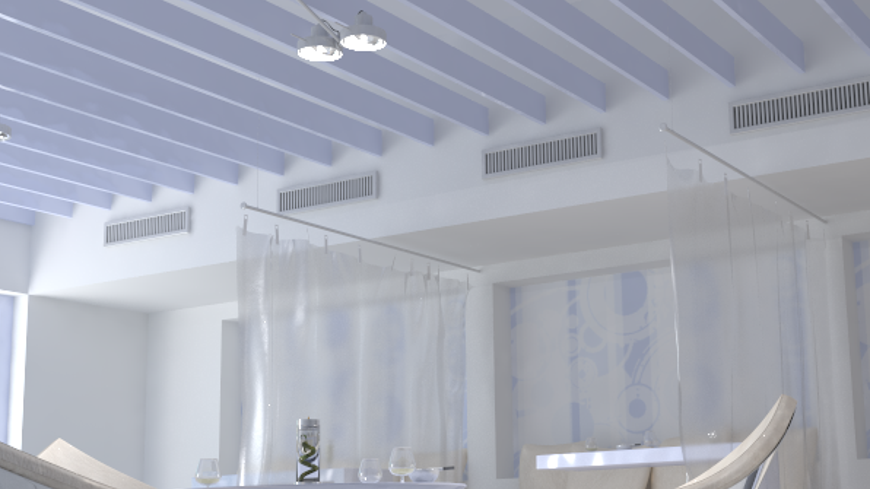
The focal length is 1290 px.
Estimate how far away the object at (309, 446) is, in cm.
344.3
